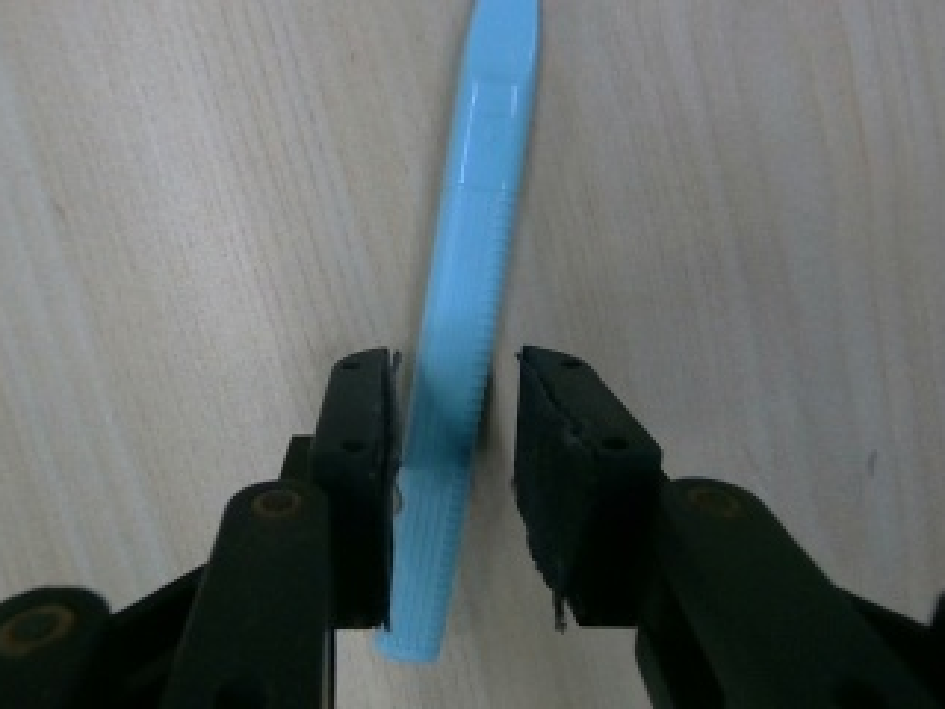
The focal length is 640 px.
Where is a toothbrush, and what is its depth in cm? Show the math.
Location: (488, 128)
Edge pixels: (425, 324), (495, 335)
Apparent size = √((495 − 425)² + (335 − 324)²) = 71 px
True size ≈ 1.1 cm
Depth = focal length × true size ÷ apparent size = 640 × 1.1 ÷ 71 = 9.9 cm
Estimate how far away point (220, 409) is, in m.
0.118
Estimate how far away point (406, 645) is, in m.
0.112
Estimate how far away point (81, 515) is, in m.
0.120
